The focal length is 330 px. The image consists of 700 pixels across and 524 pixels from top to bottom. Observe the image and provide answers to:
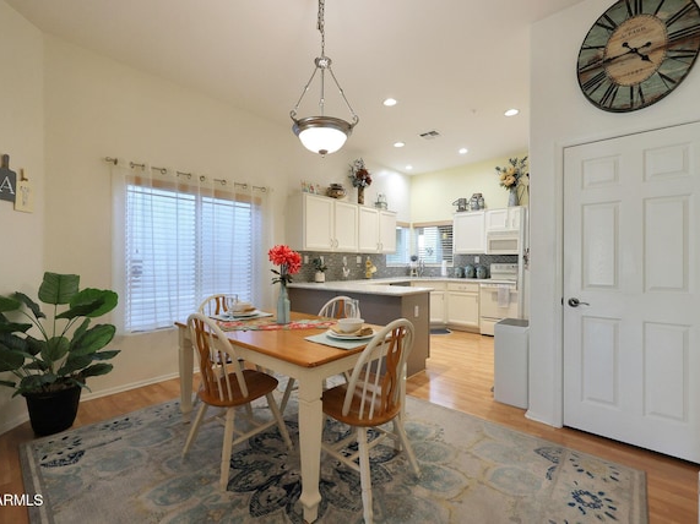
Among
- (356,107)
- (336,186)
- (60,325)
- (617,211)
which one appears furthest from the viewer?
(336,186)

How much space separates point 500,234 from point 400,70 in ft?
10.9

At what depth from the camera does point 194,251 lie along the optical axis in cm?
340

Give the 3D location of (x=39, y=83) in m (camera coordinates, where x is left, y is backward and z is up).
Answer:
(2.42, -2.51, 1.39)

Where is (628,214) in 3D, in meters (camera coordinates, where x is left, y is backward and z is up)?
(-1.78, -2.10, 0.30)

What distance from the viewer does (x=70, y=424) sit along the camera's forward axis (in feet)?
7.59

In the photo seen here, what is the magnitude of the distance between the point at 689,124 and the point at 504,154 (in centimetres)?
374

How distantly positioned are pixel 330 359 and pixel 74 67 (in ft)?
10.7

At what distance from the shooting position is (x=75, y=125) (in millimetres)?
2717

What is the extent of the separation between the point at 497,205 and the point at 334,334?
477cm

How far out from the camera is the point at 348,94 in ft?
11.4

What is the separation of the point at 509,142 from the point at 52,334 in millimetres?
5826

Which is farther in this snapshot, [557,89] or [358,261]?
[358,261]

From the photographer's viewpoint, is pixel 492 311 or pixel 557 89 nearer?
pixel 557 89

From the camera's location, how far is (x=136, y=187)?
303 centimetres

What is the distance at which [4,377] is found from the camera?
2313mm

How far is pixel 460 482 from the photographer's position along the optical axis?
1764 millimetres

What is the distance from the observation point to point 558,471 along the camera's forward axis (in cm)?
187

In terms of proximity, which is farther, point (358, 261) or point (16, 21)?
point (358, 261)

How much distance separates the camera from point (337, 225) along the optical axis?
473 centimetres

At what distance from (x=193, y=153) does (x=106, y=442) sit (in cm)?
268

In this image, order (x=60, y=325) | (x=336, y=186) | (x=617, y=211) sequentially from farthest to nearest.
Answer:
(x=336, y=186), (x=60, y=325), (x=617, y=211)

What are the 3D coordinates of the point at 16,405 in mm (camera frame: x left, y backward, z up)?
(2450, -2364, -1057)
